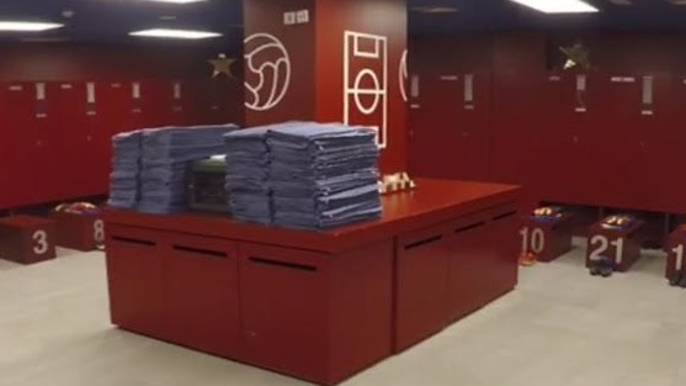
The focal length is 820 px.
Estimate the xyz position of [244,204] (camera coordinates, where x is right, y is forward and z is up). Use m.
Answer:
(-0.64, 5.39, -0.08)

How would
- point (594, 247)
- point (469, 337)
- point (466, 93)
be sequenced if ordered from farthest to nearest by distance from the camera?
point (466, 93), point (594, 247), point (469, 337)

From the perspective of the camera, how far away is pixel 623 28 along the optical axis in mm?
9457

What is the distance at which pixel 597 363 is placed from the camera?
5.51 metres

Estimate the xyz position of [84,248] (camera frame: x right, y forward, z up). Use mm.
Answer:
(-3071, 9760, -669)

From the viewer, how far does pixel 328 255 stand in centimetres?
492

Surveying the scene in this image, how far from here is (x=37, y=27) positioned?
9163 millimetres

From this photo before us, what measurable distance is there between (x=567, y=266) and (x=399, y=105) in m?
2.92

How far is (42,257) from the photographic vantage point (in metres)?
9.19

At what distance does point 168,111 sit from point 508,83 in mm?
5104

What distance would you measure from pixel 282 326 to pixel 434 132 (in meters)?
5.85

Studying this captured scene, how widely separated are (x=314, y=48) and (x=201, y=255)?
5.58 feet

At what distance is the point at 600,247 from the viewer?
8.51 m

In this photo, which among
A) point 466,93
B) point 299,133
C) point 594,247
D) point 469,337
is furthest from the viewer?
point 466,93

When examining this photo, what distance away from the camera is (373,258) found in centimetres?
534

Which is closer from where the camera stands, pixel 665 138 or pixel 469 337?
pixel 469 337

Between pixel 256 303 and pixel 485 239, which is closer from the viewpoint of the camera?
pixel 256 303

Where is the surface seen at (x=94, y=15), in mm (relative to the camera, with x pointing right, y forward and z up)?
(-2441, 8230, 1729)

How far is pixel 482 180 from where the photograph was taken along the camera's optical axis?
1048 centimetres

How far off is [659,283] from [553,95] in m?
2.88

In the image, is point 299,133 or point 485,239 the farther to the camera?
point 485,239

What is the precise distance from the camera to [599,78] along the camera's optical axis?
9.71 metres

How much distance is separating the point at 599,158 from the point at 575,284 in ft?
7.96
